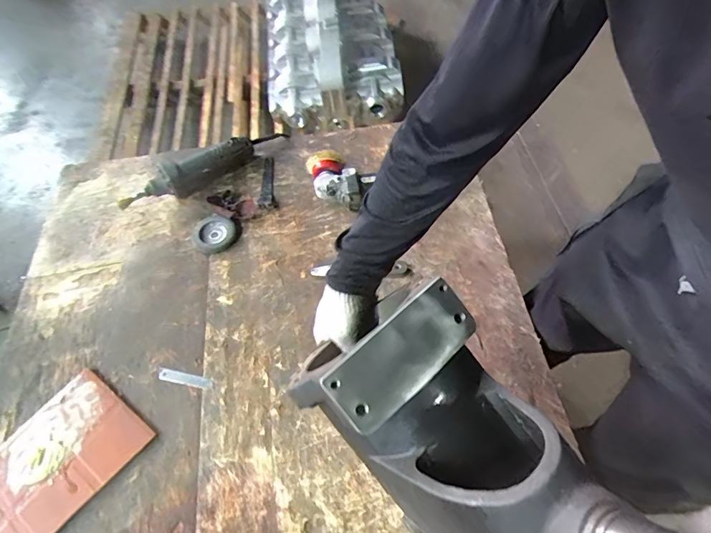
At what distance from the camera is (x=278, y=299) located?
811 millimetres

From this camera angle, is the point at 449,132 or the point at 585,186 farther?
the point at 585,186

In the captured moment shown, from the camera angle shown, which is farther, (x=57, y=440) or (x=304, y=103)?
(x=304, y=103)

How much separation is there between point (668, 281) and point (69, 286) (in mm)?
1013

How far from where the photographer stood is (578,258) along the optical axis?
0.63m

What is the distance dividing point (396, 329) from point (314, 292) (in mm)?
419

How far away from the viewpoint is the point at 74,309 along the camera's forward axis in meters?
0.83

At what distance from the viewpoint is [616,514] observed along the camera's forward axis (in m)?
0.30

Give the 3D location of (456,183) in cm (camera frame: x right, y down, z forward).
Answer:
(10.3, -8.4, 43.9)

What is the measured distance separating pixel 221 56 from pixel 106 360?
149.9 centimetres

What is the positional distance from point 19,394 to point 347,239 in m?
0.66

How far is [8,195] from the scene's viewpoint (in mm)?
1874

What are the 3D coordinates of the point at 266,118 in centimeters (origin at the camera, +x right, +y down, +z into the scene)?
(-34.0, -56.4, 165.5)

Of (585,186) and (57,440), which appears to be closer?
(57,440)

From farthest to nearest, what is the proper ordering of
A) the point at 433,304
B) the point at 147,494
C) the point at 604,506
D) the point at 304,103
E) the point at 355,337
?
the point at 304,103 > the point at 147,494 > the point at 355,337 > the point at 433,304 > the point at 604,506

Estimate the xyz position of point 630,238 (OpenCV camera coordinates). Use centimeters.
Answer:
(34.7, -3.6, 54.9)

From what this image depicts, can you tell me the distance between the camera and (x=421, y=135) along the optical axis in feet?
1.35

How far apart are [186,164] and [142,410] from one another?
1.691ft

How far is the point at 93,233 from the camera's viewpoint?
956 mm

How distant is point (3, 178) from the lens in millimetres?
1909

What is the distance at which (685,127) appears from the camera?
26.6cm

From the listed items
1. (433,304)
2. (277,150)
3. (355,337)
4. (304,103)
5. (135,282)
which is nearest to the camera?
(433,304)

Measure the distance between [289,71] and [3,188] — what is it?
4.577 ft
